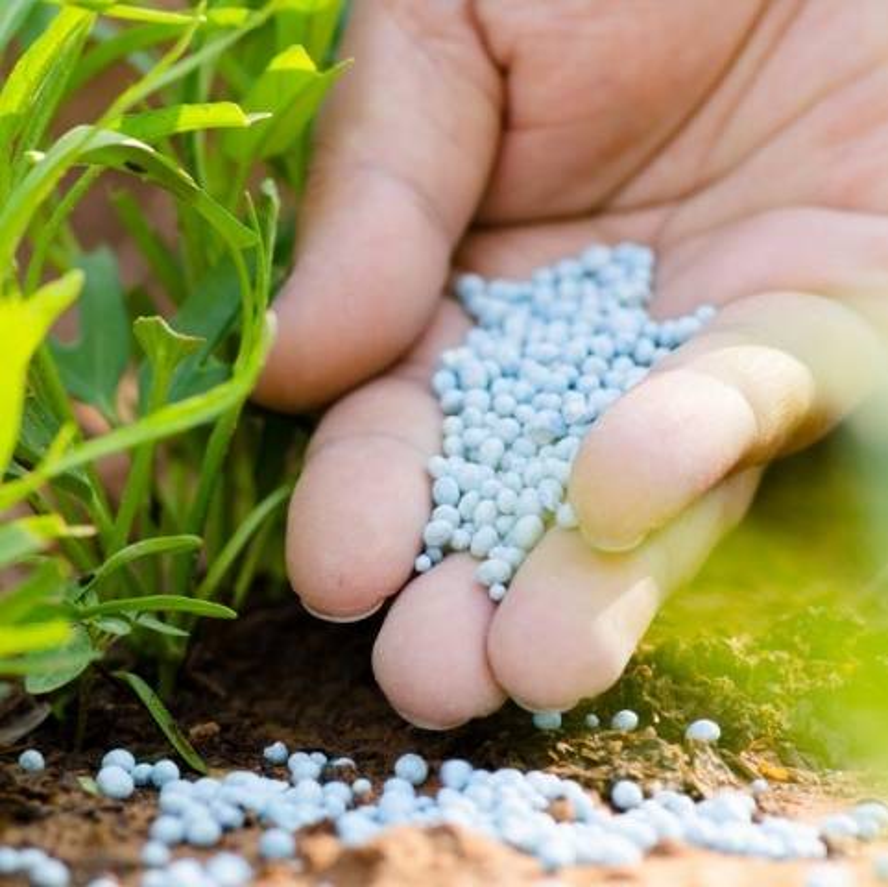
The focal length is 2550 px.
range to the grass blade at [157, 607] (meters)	0.305
